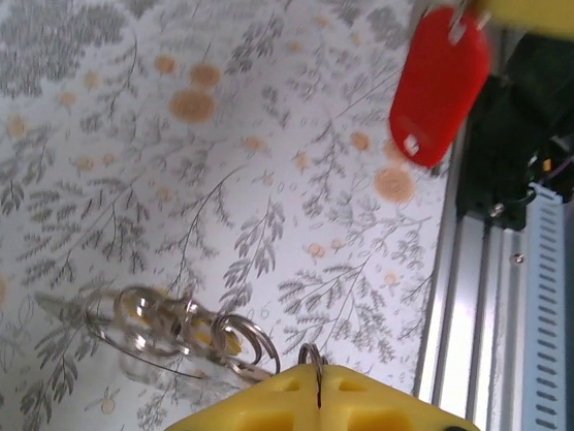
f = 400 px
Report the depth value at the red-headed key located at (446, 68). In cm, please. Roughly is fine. approx. 9 cm
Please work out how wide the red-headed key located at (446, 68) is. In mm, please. approx. 20 mm
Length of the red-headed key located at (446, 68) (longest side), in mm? approx. 42 mm
